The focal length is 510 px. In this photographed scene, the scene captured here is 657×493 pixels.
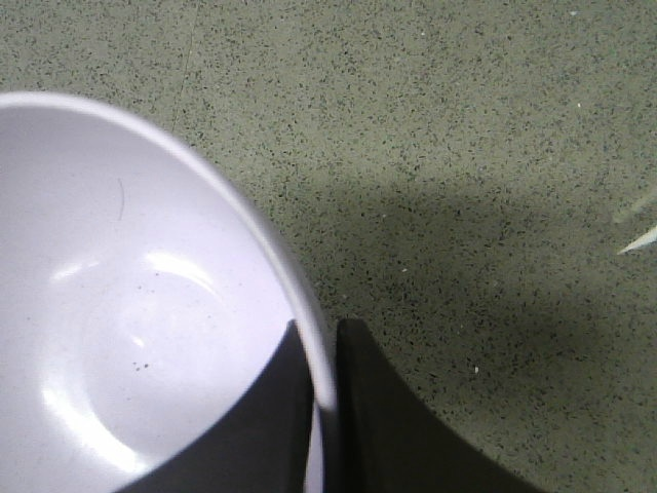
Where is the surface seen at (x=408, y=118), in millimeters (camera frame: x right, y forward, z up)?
(54, 344, 76)

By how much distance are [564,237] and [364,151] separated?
0.134 m

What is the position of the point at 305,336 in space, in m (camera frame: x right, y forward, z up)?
(-0.005, 0.102, -0.021)

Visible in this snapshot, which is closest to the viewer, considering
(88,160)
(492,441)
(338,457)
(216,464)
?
(216,464)

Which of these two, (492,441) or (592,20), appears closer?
(492,441)

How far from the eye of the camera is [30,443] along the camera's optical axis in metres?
0.153

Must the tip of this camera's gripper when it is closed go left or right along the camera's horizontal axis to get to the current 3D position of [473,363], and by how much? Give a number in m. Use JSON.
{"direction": "right", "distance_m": 0.083}

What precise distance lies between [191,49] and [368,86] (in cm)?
13.1

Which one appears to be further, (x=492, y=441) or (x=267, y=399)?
(x=492, y=441)

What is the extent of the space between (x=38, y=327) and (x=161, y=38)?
280 mm

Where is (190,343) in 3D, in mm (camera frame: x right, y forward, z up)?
(-41, 153, -34)

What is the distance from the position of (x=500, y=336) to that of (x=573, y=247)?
7.2 cm

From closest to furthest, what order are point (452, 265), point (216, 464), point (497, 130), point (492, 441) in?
point (216, 464) → point (492, 441) → point (452, 265) → point (497, 130)

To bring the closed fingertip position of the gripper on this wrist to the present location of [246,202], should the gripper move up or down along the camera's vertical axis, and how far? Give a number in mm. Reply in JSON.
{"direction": "up", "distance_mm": 36}

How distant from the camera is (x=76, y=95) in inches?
14.35

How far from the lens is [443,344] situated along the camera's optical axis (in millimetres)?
298

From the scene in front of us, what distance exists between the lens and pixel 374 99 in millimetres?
349

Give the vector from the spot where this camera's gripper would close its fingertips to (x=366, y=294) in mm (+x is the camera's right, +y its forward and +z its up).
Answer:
(23, 189, -8)

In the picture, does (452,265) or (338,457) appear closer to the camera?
(338,457)

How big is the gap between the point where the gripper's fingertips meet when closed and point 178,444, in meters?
0.066

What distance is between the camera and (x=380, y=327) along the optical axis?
11.95 inches

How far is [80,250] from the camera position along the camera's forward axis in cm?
15.5

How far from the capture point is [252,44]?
0.369m

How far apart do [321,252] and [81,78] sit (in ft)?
0.716

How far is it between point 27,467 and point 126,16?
1.091 feet

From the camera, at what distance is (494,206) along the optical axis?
0.321m

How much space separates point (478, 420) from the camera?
285 mm
